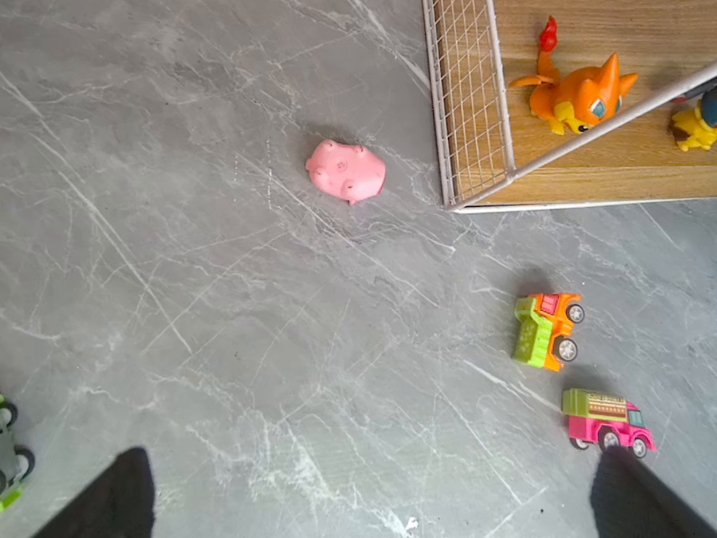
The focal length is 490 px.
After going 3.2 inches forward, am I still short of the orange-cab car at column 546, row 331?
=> yep
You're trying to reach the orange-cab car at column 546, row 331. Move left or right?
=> right
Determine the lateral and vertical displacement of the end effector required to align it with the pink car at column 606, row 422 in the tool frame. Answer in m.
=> 0.144 metres right, 0.163 metres down
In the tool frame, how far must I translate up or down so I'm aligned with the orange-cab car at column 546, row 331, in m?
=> 0.116 metres down
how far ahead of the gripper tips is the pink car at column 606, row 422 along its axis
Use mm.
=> 148 millimetres
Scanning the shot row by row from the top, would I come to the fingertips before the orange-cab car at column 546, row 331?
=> nope
